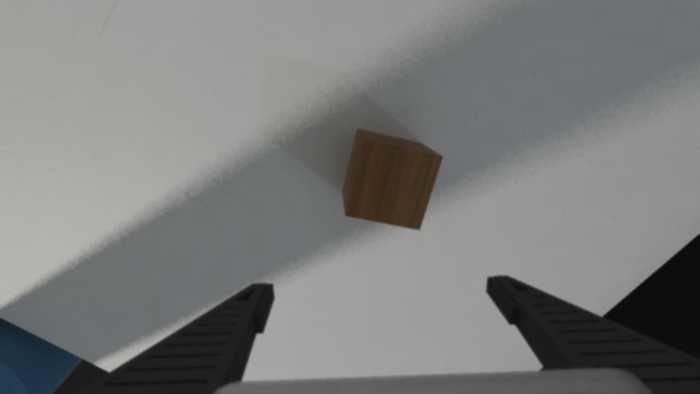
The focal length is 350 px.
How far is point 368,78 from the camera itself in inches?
7.49

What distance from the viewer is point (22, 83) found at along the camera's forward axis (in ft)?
0.59

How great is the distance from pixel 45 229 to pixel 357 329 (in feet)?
0.67

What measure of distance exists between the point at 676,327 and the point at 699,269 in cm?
9.3

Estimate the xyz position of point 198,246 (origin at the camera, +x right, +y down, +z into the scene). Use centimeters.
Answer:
(-9.4, 3.1, 21.5)

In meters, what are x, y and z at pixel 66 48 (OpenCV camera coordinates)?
(-0.145, -0.076, 0.177)

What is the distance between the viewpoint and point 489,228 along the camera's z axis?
8.81 inches

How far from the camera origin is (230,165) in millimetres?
201

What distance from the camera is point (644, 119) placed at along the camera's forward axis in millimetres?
208

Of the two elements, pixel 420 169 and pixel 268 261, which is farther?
pixel 268 261

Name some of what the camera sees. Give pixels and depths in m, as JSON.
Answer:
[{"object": "block", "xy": [389, 180], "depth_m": 0.168}]

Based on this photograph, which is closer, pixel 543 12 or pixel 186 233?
pixel 543 12

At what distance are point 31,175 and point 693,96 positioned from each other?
387 millimetres

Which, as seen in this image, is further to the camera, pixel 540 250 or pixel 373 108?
pixel 540 250

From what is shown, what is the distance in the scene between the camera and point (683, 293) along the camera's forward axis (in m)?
0.49

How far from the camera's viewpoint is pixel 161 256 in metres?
0.22

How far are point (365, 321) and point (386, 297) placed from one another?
2.3 cm

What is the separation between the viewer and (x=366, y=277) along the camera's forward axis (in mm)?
230
